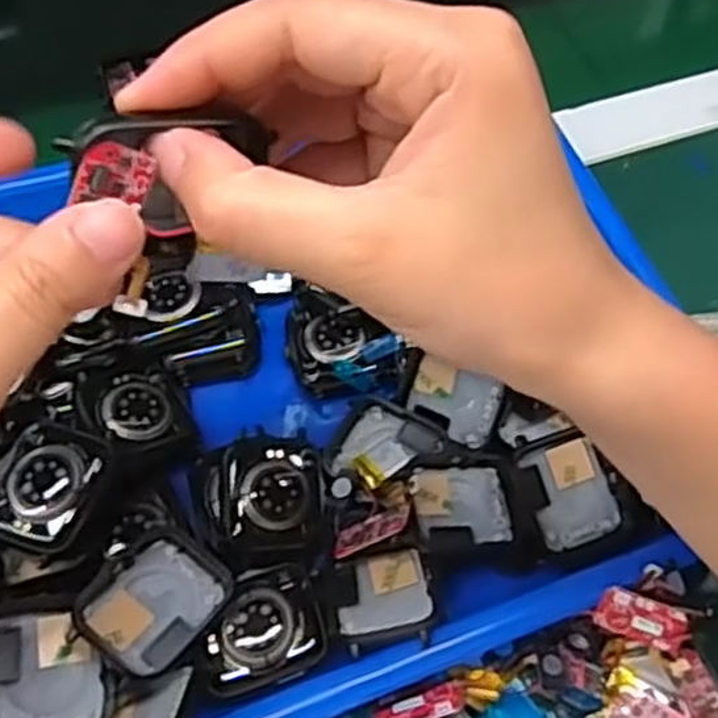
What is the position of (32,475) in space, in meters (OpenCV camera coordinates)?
(-0.107, 0.037, 0.322)

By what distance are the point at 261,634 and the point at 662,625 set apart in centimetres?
13.1

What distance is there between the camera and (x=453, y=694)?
30.9 cm

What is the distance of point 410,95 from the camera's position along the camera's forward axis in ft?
0.619

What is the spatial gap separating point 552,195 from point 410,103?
0.123ft

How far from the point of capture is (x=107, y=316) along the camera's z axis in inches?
14.02

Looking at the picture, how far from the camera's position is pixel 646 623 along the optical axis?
30.7 centimetres

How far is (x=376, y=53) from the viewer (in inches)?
7.30

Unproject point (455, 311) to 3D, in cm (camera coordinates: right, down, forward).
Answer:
(2.1, -1.1, 19.8)

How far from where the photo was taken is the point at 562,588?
314mm

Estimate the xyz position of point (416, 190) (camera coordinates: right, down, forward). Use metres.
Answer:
(0.012, -0.036, 0.191)

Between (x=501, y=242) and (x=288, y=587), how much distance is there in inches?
6.47

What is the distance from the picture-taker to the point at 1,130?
19.8cm

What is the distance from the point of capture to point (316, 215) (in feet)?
0.622

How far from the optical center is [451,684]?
1.025 ft

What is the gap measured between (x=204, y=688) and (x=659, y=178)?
320 mm
